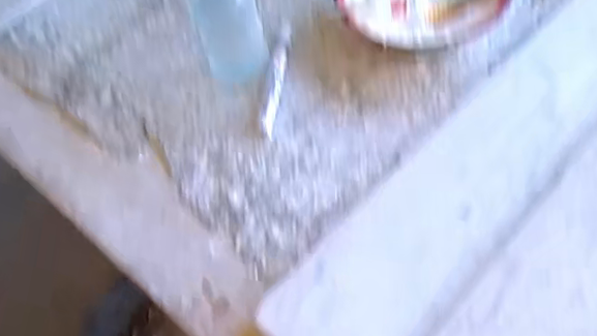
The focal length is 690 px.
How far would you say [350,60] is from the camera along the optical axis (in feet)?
2.277

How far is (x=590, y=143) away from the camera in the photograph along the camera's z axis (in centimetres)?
57.7

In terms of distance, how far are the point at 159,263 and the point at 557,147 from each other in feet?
1.160

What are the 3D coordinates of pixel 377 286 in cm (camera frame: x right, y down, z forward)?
(6.1, 9.2, 53.1)

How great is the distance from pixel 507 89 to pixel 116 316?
0.771 m

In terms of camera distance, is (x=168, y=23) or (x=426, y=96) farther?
(x=168, y=23)

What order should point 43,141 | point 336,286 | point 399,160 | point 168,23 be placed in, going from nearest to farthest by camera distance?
1. point 336,286
2. point 399,160
3. point 43,141
4. point 168,23

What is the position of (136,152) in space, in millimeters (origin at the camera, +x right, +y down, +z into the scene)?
(-157, -15, 671)

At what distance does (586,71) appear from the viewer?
2.068 ft

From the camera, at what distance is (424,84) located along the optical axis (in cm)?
66.2

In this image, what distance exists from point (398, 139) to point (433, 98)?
0.058 metres

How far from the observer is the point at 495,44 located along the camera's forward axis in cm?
67.8

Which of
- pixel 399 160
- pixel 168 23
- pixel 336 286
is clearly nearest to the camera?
pixel 336 286

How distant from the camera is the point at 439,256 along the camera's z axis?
53.7cm

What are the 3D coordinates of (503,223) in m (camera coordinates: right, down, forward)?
(0.164, 0.045, 0.544)

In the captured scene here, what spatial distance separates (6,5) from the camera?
2.629ft

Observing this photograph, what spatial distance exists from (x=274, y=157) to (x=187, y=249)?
0.383 ft

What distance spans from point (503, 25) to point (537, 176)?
20.1cm

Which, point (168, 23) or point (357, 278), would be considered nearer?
point (357, 278)

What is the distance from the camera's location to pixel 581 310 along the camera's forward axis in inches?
19.24

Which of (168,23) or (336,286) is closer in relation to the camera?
(336,286)

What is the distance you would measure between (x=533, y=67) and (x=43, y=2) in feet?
1.817

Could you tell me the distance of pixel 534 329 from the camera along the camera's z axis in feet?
1.594
